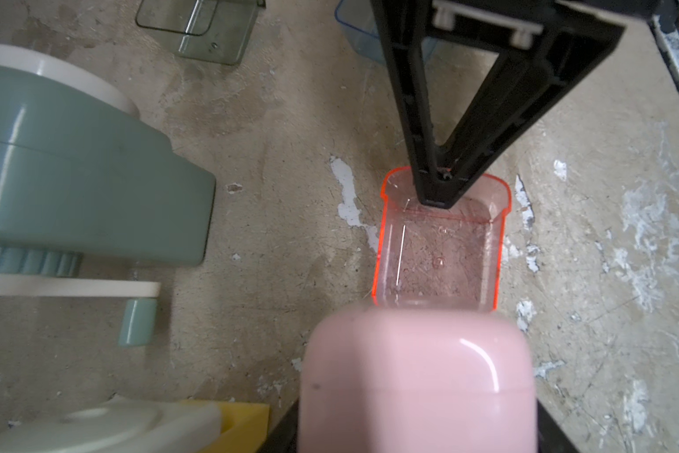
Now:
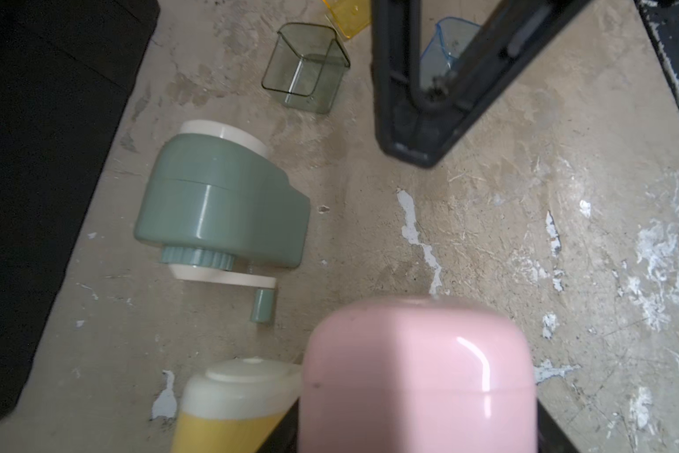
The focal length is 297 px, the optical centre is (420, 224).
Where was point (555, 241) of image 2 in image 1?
[527, 212]
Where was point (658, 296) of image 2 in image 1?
[649, 269]
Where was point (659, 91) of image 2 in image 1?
[637, 31]
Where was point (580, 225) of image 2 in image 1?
[555, 190]
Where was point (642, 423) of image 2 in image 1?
[639, 425]
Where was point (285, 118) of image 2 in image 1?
[180, 72]
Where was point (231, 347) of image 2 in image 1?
[108, 381]
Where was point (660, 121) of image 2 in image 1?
[640, 64]
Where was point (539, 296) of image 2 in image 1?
[511, 279]
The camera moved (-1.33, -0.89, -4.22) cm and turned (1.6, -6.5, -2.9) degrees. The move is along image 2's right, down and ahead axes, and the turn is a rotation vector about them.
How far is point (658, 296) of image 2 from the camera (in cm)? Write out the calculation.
Match in image 1: (649, 269)
Lens distortion: small
Corrected for the turn = (649, 269) rotated by (-1.6, 6.5, 2.9) degrees = (706, 296)
Disparity in x = 706 - 658 = 48 px
Pixels from centre = 706 - 420 = 286 px
Depth = (focal length × move right - pixels from centre × move ahead) / disparity = (297 × (-1.33) - 286 × (-4.22)) / 48 = (-395.01 - (-1206.92)) / 48 = 811.91 / 48 = 16.9 cm
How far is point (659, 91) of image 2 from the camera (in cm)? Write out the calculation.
Match in image 1: (637, 31)
Lens distortion: small, but non-square pixels can throw off triangulation
Estimated depth ≈ 19.9 cm
